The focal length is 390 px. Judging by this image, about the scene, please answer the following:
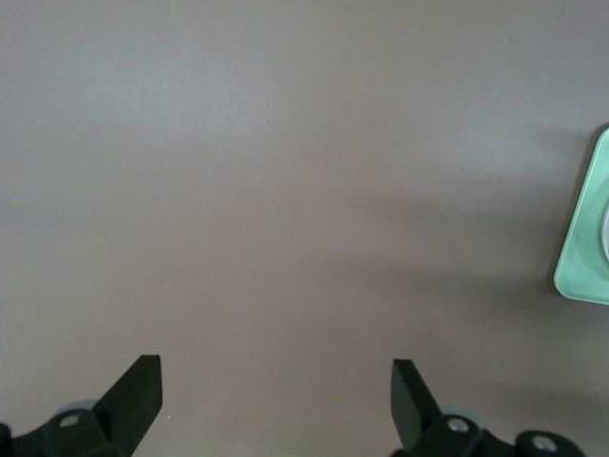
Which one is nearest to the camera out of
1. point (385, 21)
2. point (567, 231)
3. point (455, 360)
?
point (385, 21)

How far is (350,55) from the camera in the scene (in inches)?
21.27

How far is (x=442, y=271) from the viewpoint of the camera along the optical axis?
60.2 centimetres

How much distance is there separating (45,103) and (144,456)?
23.50 inches

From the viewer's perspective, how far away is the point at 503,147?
0.564 metres

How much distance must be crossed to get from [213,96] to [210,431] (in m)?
0.545

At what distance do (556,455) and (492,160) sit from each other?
54.3 cm

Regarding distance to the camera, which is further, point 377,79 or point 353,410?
point 353,410

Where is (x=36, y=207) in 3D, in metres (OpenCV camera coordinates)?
(-0.405, -0.032, 0.584)

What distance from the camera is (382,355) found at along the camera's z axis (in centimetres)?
63.0

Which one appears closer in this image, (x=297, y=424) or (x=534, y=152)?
(x=534, y=152)

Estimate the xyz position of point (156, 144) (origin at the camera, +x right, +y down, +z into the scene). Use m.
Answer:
(-0.214, -0.121, 0.565)

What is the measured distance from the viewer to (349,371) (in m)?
0.636

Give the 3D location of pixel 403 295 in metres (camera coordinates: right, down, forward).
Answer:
(0.155, 0.104, 0.609)

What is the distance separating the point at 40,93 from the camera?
21.68 inches

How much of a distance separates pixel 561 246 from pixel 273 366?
1.594 ft

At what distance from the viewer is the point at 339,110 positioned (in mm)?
555

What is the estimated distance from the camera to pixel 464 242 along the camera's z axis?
59.2 centimetres

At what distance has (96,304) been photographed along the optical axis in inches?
24.19

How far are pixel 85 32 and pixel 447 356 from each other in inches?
28.43

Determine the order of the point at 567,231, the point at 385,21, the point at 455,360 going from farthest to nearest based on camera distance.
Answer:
the point at 455,360, the point at 567,231, the point at 385,21

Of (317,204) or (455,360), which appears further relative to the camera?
(455,360)

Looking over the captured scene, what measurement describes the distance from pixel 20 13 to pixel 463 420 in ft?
2.283
